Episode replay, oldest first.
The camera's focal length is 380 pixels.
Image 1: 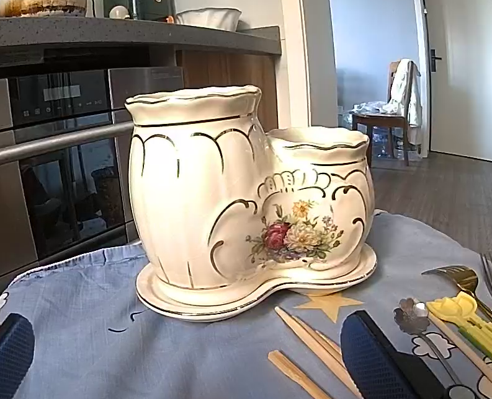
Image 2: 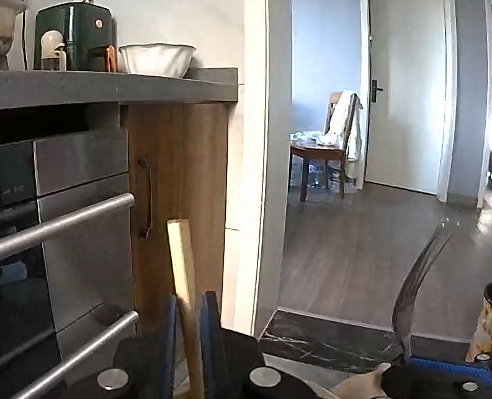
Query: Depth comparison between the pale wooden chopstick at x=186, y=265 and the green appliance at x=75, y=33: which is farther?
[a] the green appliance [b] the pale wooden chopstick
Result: a
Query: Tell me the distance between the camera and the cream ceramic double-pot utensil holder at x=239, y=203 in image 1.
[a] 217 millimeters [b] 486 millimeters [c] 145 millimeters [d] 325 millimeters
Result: a
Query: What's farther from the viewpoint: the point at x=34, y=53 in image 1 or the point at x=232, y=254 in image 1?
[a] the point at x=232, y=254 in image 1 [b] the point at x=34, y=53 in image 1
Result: b
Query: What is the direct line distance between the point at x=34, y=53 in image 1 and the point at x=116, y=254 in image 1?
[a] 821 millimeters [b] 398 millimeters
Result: b
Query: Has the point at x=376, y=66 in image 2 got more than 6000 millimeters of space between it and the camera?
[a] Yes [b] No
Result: b
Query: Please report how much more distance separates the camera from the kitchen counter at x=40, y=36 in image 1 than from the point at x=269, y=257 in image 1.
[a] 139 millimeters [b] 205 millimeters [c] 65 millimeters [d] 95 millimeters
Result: b
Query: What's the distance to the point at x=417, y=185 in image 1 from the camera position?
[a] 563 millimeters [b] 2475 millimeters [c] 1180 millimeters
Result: b
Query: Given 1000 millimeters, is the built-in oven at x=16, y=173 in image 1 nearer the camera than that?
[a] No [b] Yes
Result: b
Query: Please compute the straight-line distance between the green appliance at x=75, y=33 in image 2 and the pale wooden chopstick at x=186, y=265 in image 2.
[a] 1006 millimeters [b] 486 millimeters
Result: a
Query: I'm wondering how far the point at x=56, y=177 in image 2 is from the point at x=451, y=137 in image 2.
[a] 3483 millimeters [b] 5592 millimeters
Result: a
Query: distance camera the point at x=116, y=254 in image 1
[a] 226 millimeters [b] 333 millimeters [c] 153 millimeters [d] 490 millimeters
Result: b
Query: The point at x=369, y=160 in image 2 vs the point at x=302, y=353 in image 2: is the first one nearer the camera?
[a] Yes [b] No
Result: b
